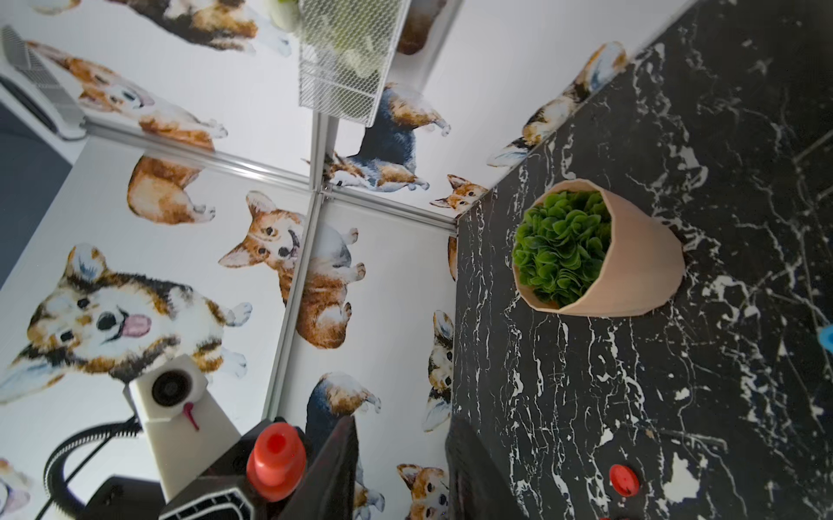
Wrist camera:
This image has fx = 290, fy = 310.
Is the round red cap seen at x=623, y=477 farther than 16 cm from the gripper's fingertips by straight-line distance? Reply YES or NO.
YES
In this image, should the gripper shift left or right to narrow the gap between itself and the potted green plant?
right
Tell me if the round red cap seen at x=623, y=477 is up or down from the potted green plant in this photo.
down
